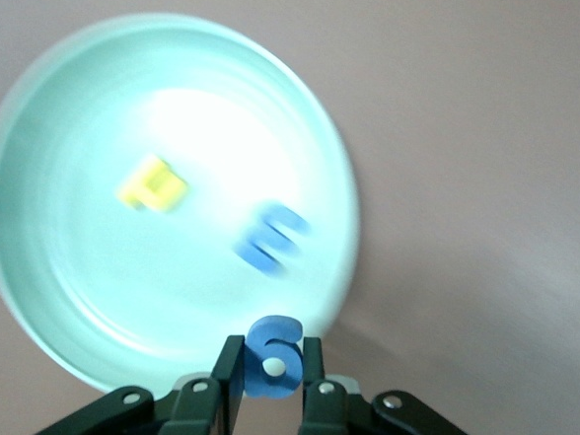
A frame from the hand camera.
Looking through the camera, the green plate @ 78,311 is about 221 mm away.
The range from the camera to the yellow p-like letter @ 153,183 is 216 mm.
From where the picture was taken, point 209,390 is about 116 mm away.
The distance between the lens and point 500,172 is 199 mm.
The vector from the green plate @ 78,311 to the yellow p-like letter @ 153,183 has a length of 87 mm.
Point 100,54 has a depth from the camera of 204 mm.
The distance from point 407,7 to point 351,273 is 146 mm.
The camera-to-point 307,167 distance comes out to 202 mm.
